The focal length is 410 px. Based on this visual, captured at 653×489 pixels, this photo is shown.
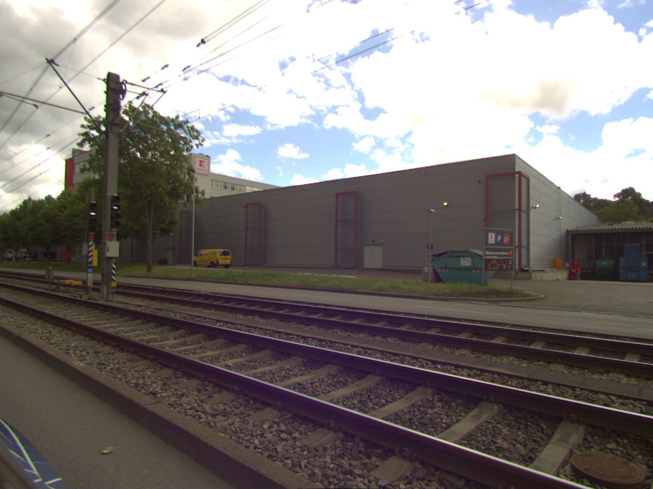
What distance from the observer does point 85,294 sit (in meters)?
15.3

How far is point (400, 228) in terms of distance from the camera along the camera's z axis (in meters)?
37.4

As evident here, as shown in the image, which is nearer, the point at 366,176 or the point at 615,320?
the point at 615,320

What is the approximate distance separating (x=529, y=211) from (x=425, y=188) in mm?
8762

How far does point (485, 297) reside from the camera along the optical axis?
647 inches

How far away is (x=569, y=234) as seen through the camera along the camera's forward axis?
4833 cm

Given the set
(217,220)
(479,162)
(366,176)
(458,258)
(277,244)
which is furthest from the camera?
(217,220)

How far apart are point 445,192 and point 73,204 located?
2247 inches

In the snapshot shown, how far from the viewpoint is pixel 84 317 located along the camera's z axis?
1029 centimetres

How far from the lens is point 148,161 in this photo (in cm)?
3628

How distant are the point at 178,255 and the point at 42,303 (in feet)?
160

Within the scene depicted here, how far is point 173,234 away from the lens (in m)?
56.1

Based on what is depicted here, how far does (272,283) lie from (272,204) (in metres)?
25.5

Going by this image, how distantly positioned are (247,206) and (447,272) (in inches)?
1288

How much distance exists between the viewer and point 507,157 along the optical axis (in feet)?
103

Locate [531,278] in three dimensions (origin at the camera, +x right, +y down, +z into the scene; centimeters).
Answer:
(1514, 240, 2945)

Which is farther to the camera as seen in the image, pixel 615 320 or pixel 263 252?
pixel 263 252

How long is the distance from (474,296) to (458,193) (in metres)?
19.1

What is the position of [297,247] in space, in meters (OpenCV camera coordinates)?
(-3.25, 0.29, 45.79)

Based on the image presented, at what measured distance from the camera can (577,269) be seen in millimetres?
50867

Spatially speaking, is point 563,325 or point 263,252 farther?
point 263,252

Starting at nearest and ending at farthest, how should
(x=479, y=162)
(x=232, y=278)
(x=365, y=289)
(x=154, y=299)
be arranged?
(x=154, y=299) → (x=365, y=289) → (x=232, y=278) → (x=479, y=162)

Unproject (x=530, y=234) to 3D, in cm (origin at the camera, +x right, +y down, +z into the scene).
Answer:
(1638, -75, 3206)
